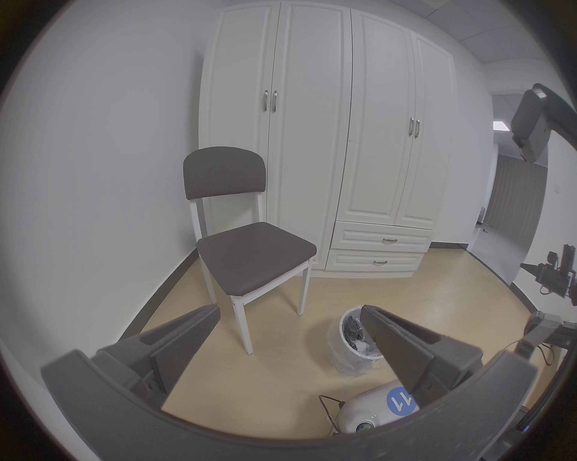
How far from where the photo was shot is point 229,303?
0.821 m

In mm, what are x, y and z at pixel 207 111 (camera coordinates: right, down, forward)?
(-427, -637, 639)

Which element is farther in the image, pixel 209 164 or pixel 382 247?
pixel 382 247

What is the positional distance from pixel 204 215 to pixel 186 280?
0.474 meters

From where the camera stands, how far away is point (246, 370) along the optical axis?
0.498 meters

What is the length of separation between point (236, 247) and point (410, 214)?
3.413 ft

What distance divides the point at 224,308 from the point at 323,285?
645 mm

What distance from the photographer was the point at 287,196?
837 millimetres

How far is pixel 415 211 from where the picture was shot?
833 mm

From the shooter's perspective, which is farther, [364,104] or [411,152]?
[411,152]

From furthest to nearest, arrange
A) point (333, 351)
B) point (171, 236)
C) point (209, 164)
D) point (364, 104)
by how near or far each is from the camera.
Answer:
point (171, 236)
point (364, 104)
point (209, 164)
point (333, 351)

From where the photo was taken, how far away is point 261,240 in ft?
2.072

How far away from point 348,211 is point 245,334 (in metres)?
0.794

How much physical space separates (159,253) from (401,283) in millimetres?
1693

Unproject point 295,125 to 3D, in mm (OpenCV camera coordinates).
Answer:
(36, -520, 678)

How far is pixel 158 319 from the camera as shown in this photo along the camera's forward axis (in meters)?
0.624

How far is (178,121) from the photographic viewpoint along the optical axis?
732mm

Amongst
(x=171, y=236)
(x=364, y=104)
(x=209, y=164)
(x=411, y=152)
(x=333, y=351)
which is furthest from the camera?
(x=171, y=236)

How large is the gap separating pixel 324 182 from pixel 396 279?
980mm

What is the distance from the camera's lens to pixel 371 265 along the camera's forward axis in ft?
3.331

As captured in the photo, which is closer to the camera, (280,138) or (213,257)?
(213,257)

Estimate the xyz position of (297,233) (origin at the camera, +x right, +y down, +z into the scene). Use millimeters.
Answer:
(57, 12, 931)

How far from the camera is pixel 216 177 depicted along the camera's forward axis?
58.7 centimetres
